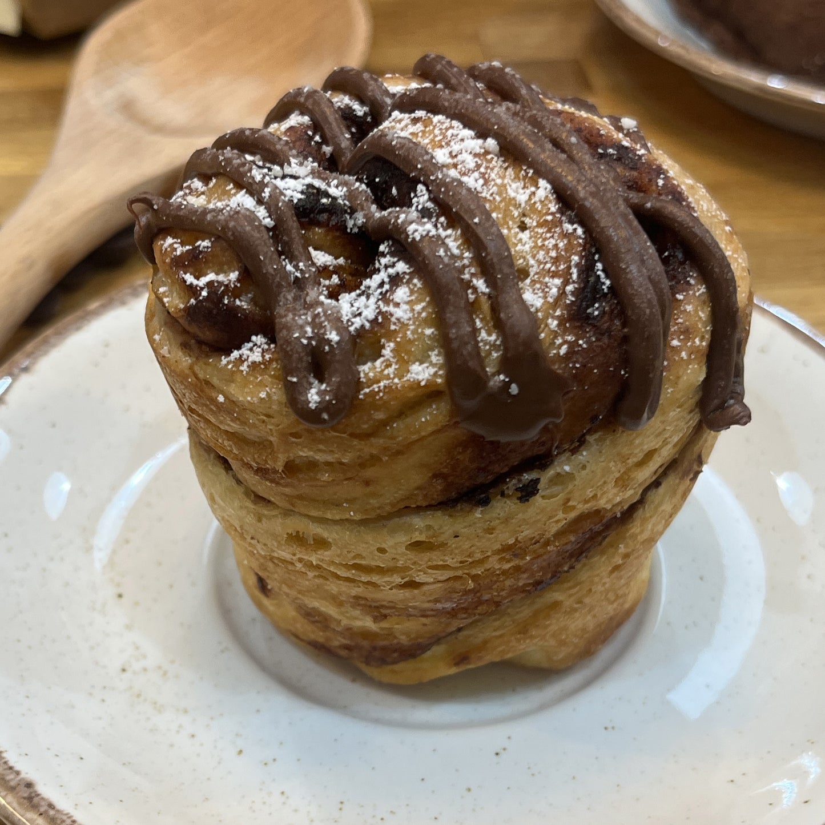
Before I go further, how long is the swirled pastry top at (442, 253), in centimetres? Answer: Approx. 7.3 centimetres
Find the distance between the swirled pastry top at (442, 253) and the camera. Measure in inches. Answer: Approx. 5.9 inches
